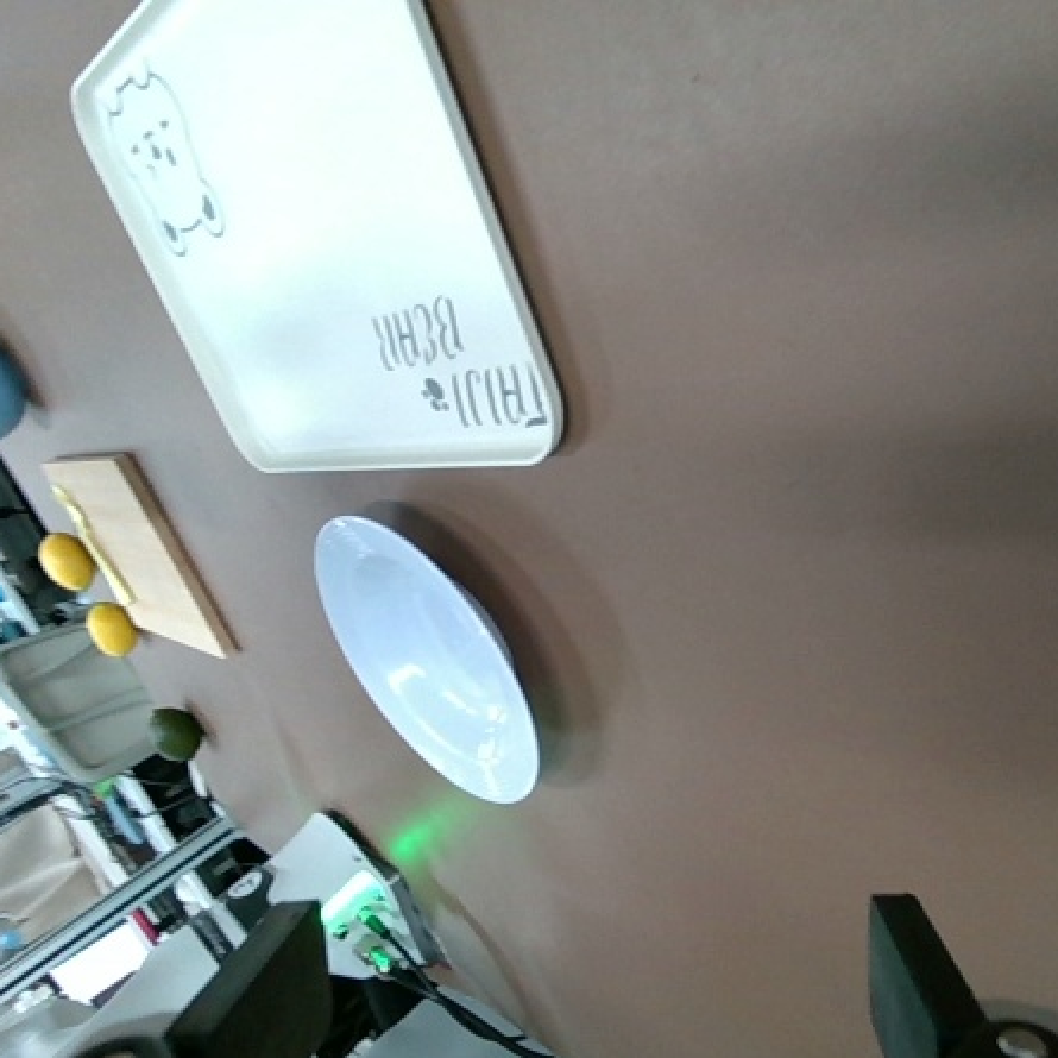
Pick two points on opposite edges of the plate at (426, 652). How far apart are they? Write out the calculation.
True size ~ 21.3 cm
Opposite edges: (332, 522), (527, 795)
Apparent size = sqrt((527 - 332)**2 + (795 - 522)**2) = 335 px
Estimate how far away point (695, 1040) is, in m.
0.691
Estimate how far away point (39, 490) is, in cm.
130.0
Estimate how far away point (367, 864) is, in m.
1.029
